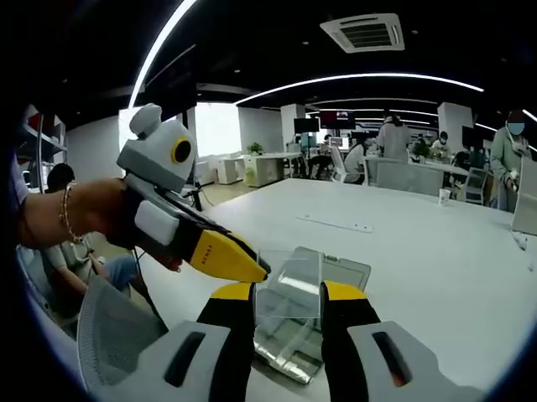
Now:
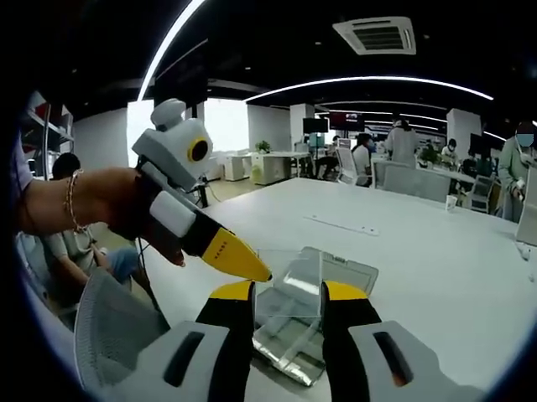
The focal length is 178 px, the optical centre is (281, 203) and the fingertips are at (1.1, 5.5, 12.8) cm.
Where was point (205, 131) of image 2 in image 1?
[186, 132]
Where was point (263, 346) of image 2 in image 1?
[261, 346]
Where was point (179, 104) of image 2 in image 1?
[157, 108]
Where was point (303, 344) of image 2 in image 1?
[299, 343]
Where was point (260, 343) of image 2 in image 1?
[257, 343]
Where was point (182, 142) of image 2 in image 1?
[162, 146]
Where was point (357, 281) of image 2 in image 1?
[350, 279]
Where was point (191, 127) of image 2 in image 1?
[169, 129]
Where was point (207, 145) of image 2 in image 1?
[190, 145]
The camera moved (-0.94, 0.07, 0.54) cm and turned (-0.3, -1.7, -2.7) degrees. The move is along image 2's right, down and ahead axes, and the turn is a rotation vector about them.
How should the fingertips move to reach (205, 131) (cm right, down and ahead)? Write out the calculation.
Match in image 1: (186, 132)
Lens distortion: too large to triangulate
Depth by eye: about 15.8 cm
Right of the camera: about -7.8 cm
Down from the camera: about -7.4 cm
From the fingertips = (right, down, depth) - fingertips = (-7.8, -7.4, 15.8) - (1.1, 5.5, 12.8) = (-8.9, -12.9, 3.0) cm
Is that point where the fingertips would close? no
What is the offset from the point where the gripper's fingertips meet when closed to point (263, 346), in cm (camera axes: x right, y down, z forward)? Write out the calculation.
Match in image 1: (261, 346)
Lens distortion: too large to triangulate
Depth by eye: about 21.1 cm
Right of the camera: about -2.8 cm
Down from the camera: about 22.5 cm
From the fingertips = (right, down, depth) - fingertips = (-2.8, 22.5, 21.1) - (1.1, 5.5, 12.8) = (-3.9, 17.0, 8.3) cm
Is that point where the fingertips would close? no
